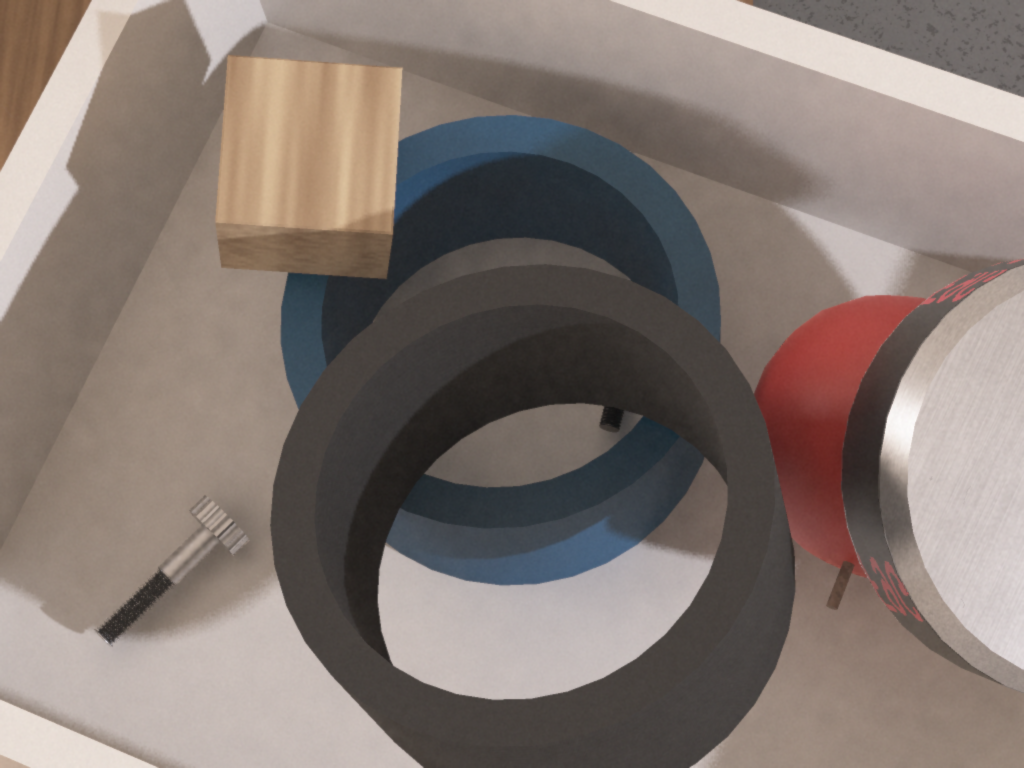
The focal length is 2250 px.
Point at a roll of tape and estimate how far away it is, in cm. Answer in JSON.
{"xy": [541, 201], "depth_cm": 51.1}
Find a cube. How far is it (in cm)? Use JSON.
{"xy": [308, 166], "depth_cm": 45.0}
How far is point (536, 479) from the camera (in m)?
0.51
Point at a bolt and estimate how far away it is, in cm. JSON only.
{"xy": [178, 564], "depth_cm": 50.2}
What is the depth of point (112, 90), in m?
0.48
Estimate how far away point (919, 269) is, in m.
0.52
